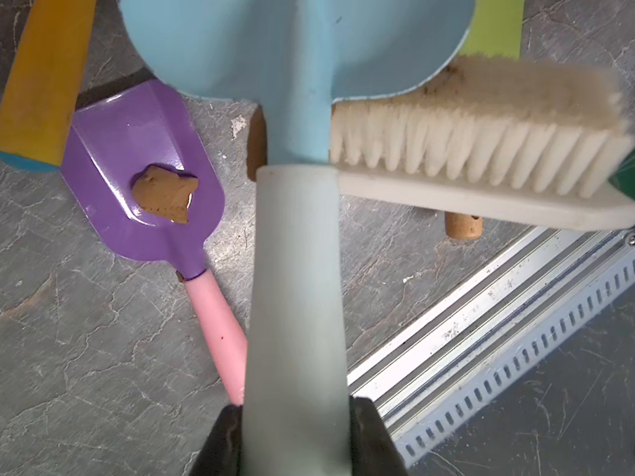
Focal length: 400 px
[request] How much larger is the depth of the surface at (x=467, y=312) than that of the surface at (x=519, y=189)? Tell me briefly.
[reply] 9.6 in, approximately.
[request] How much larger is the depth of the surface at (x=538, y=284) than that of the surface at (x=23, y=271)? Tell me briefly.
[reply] 5.7 in, approximately.
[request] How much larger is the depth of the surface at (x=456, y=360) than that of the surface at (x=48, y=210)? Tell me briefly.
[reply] 5.9 in, approximately.
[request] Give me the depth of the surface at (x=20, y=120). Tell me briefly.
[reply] 5.6 in from the camera.
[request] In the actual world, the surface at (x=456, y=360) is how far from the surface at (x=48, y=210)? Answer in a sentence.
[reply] I'd say 12.5 in.
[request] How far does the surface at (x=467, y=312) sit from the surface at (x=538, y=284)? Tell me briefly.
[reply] Somewhere around 2.8 in.
